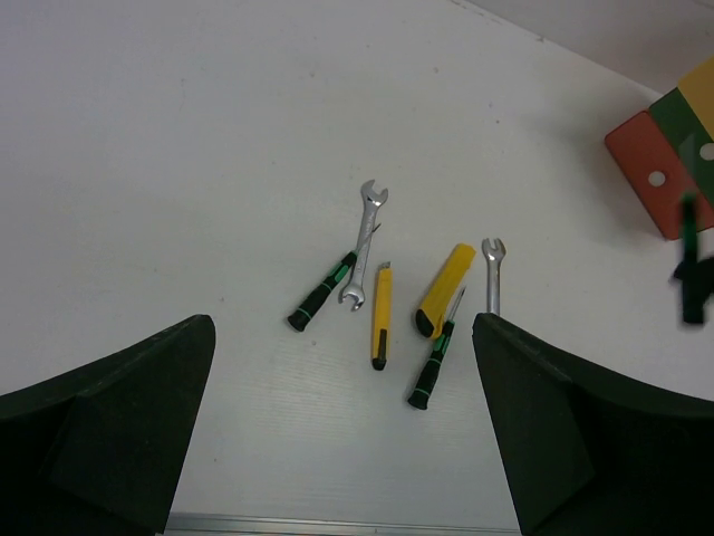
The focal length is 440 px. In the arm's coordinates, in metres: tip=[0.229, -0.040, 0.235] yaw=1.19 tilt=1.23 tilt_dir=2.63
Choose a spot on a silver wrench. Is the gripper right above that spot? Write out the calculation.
Silver wrench: pixel (373, 200)
Going straight down, the gripper lands at: (254, 380)
Gap right in the image ≈ 0.110 m
Gap up in the image ≈ 0.190 m
Image right, in the arm's axes = (cos(yaw), sin(yaw)) = (cos(1.19), sin(1.19)) = (0.372, 0.928)
Image up, in the arm's axes = (-sin(yaw), cos(yaw)) = (-0.928, 0.372)
Move = gap right × image right + gap up × image up = 0.110 × (0.372, 0.928) + 0.190 × (-0.928, 0.372) = (-0.135, 0.173) m
New position = tip + move = (0.229, -0.040) + (-0.135, 0.173) = (0.094, 0.133) m
Length of the move = √((-0.135)² + 0.173²) = 0.219 m
Lined up (within 0.02 m)? 0.219 ≥ 0.02, so no
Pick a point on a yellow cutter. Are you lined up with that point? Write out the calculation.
Yellow cutter: pixel (432, 309)
Going straight down, the gripper lands at: (254, 380)
Gap right in the image ≈ 0.169 m
Gap up in the image ≈ 0.073 m
Image right, in the arm's axes = (cos(yaw), sin(yaw)) = (cos(1.19), sin(1.19)) = (0.372, 0.928)
Image up, in the arm's axes = (-sin(yaw), cos(yaw)) = (-0.928, 0.372)
Move = gap right × image right + gap up × image up = 0.169 × (0.372, 0.928) + 0.073 × (-0.928, 0.372) = (-0.005, 0.184) m
New position = tip + move = (0.229, -0.040) + (-0.005, 0.184) = (0.224, 0.144) m
Length of the move = √((-0.005)² + 0.184²) = 0.184 m
Lined up (within 0.02 m)? 0.184 ≥ 0.02, so no
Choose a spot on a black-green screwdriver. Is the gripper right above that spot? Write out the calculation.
Black-green screwdriver: pixel (430, 373)
Going straight down, the gripper lands at: (254, 380)
Gap right in the image ≈ 0.163 m
Gap up in the image ≈ 0.010 m
Image right, in the arm's axes = (cos(yaw), sin(yaw)) = (cos(1.19), sin(1.19)) = (0.372, 0.928)
Image up, in the arm's axes = (-sin(yaw), cos(yaw)) = (-0.928, 0.372)
Move = gap right × image right + gap up × image up = 0.163 × (0.372, 0.928) + 0.010 × (-0.928, 0.372) = (0.051, 0.155) m
New position = tip + move = (0.229, -0.040) + (0.051, 0.155) = (0.280, 0.115) m
Length of the move = √(0.051² + 0.155²) = 0.163 m
Lined up (within 0.02 m)? 0.163 ≥ 0.02, so no
